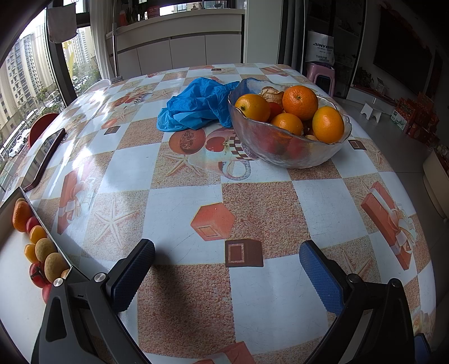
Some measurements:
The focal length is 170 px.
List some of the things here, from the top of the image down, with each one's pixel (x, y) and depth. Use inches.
- pink plastic stool: [313, 70]; 42.2 in
- blue plastic bag: [204, 100]; 6.8 in
- orange fruit: [300, 101]; 5.6 in
- orange fruit: [253, 106]; 5.4 in
- red apple: [276, 109]; 6.3 in
- orange fruit: [290, 122]; 5.7 in
- orange fruit: [328, 125]; 5.1 in
- glass bowl: [275, 145]; 4.9 in

